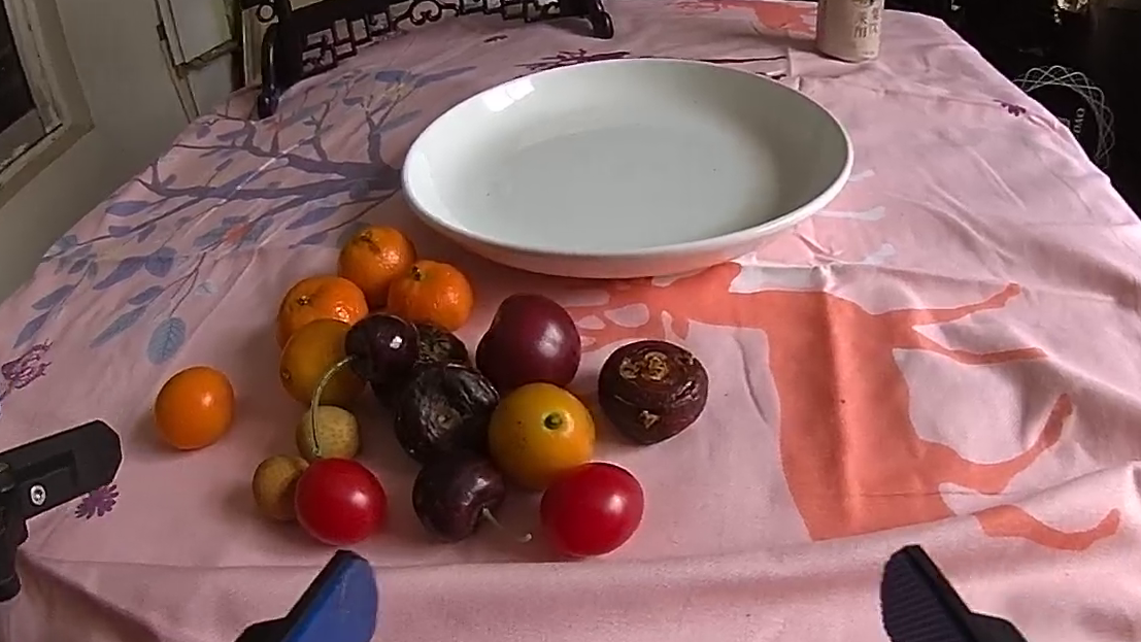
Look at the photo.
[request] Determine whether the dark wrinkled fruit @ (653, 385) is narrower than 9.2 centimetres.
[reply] Yes.
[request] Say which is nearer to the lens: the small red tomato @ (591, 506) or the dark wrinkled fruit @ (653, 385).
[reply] The small red tomato.
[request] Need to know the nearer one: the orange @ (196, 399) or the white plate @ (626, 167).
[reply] The orange.
